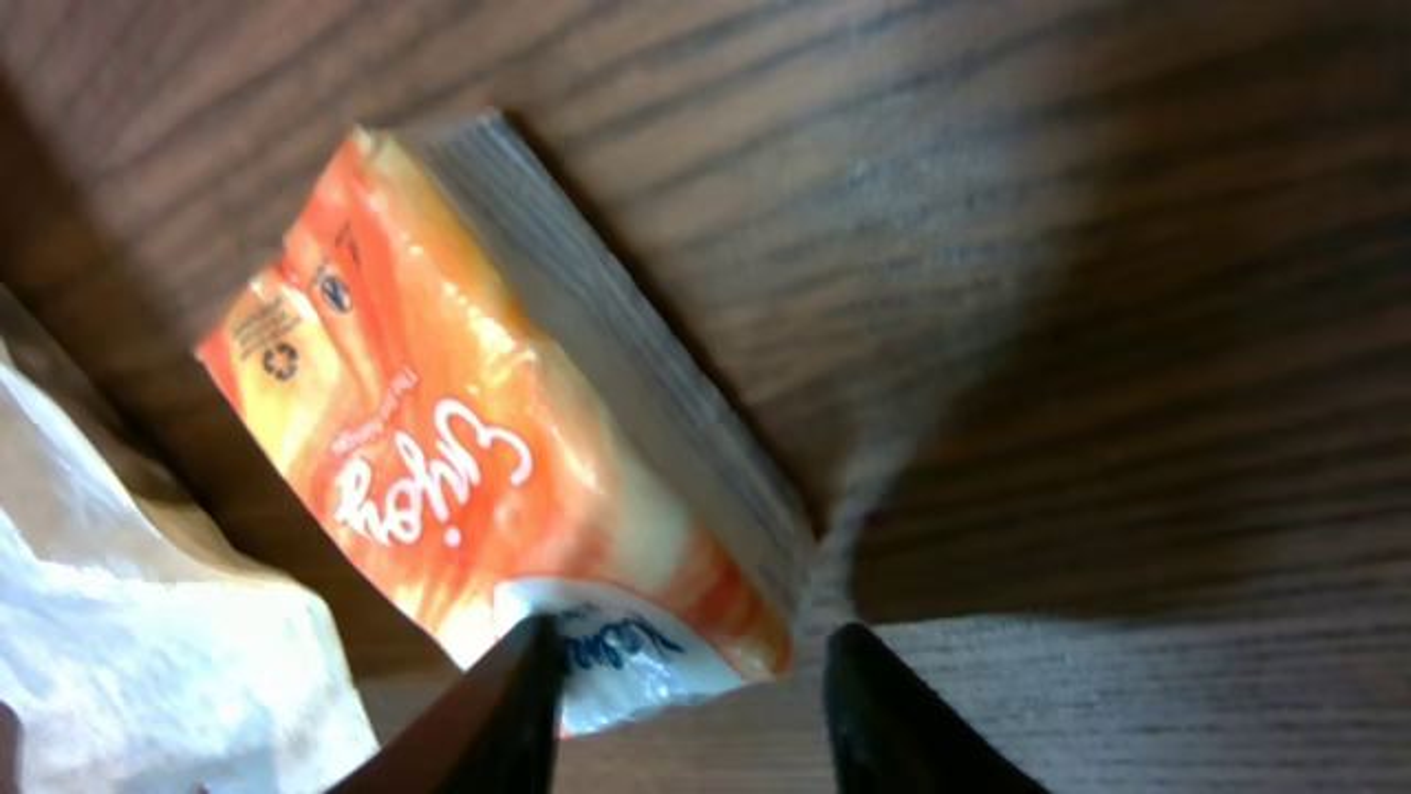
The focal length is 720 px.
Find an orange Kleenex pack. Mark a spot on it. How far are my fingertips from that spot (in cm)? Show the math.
Where the fingertips would meet: at (698, 657), depth ≈ 9.5 cm
Orange Kleenex pack: at (501, 437), depth ≈ 8.1 cm
Ahead = object depth - fingertip depth = 8.1 - 9.5 = -1.4 cm
Right of the fingertips ≈ -2.2 cm
Down from the fingertips ≈ -3.0 cm
Straight-line distance = sqrt(ahead^2 + right^2 + down^2) = sqrt((-1.4)^2 + (-2.2)^2 + (-3.0)^2) = 4.0 cm
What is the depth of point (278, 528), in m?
0.15
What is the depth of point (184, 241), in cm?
12.6
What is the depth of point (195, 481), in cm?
15.7
